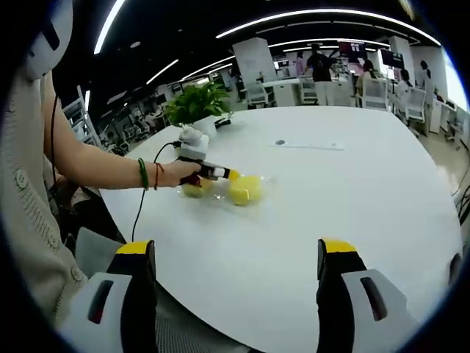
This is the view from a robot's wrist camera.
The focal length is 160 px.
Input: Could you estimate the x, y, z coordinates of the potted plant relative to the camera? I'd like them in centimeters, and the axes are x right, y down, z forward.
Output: (-19.6, -30.9, 65.5)
